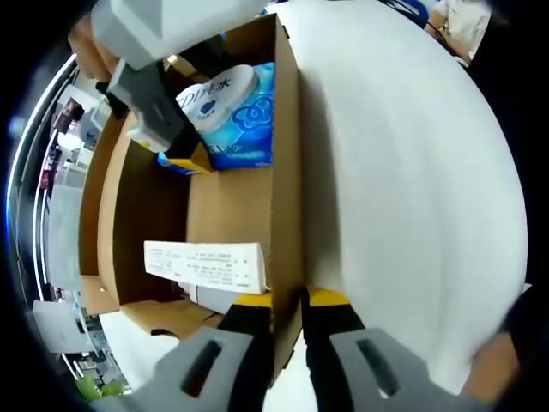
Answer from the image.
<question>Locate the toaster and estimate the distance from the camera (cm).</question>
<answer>no toaster in view</answer>
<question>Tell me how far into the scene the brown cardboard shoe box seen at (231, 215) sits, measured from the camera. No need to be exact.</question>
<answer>17 centimetres</answer>
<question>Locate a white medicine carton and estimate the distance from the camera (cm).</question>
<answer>(205, 266), 10 centimetres</answer>
